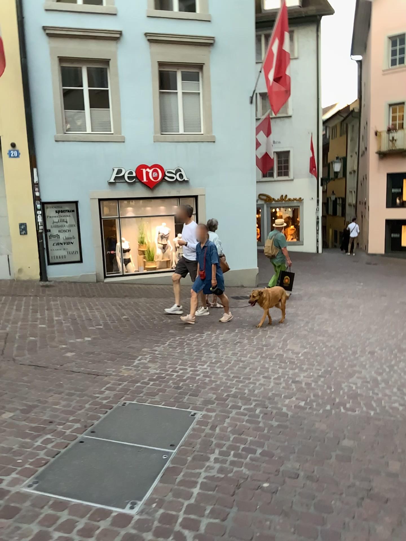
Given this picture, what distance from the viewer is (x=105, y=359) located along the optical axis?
4453 millimetres

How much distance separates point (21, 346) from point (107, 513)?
292 centimetres

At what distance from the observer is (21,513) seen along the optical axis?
2.09 metres

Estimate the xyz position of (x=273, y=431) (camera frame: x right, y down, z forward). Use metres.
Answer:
(0.49, 1.16, 3.12)

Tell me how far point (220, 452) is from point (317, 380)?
1793 millimetres

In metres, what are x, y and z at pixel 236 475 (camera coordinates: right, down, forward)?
(0.19, 1.18, 2.52)

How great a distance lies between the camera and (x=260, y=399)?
3.70m

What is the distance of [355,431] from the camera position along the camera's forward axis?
321 cm

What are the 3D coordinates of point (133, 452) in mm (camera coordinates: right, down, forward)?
(-415, 1133, 2713)

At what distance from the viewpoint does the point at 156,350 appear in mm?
4863

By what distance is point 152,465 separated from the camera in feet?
8.48

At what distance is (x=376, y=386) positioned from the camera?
421 cm

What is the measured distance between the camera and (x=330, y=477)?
2.57m

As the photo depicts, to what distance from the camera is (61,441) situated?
2.79 meters

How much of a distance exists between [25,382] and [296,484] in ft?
7.65
